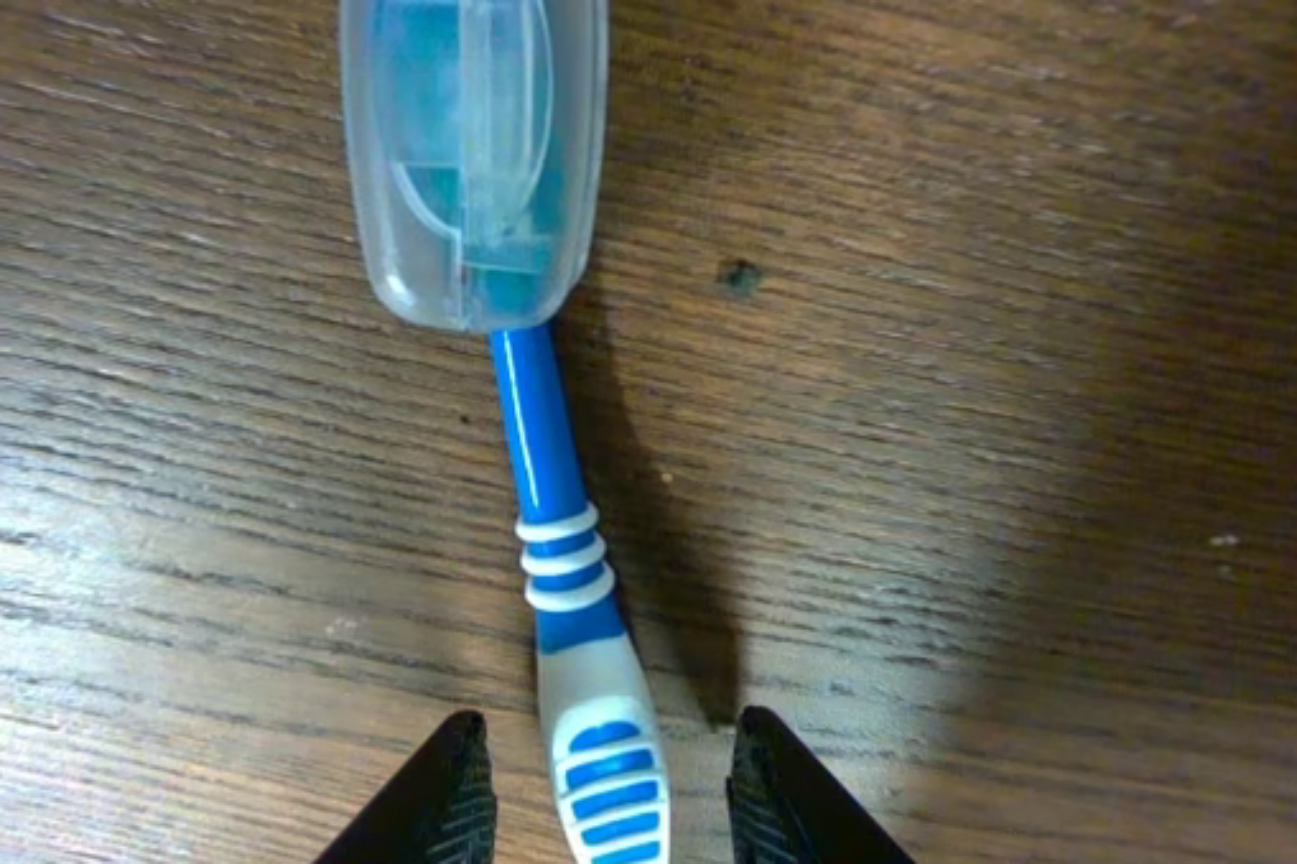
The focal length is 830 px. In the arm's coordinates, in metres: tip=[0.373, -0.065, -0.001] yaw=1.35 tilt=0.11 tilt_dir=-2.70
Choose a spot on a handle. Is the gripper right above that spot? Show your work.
Handle: pixel (615, 804)
Spot straight below the gripper: (611, 753)
Offset right in the picture ~ 0.001 m
Offset up in the picture ~ -0.004 m
Picture right, in the arm's axes = (cos(yaw), sin(yaw)) = (cos(1.35), sin(1.35)) = (0.219, 0.976)
Picture up, in the arm's axes = (-sin(yaw), cos(yaw)) = (-0.976, 0.219)
Move = offset right * picture right + offset up * picture up = 0.001 * (0.219, 0.976) + (-0.004) * (-0.976, 0.219) = (0.004, 0.000) m
Target = tip + move = (0.373, -0.065) + (0.004, 0.000) = (0.377, -0.065) m
Distance to move = sqrt(0.004**2 + 0.000**2) = 0.004 m
Lined up (within 0.02 m)? 0.004 < 0.02, so yes
